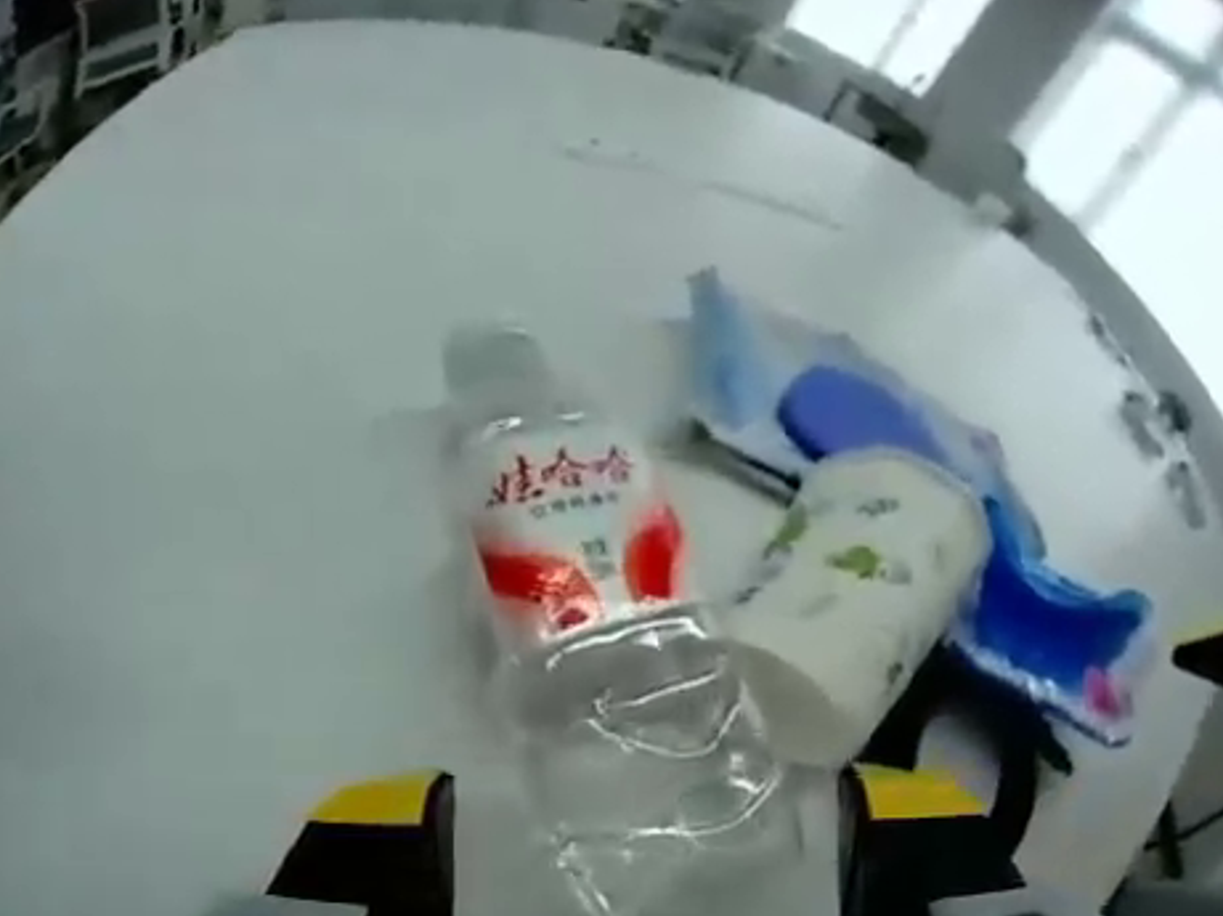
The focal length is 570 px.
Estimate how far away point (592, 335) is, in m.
0.24
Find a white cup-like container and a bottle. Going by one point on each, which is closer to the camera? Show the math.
White cup-like container: pixel (876, 553), depth ≈ 13.9 cm
Bottle: pixel (675, 720), depth ≈ 11.7 cm
Compare the depths: 11.7 < 13.9
Closer to the camera: bottle
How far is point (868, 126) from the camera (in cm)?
204.8
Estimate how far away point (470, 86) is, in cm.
38.6
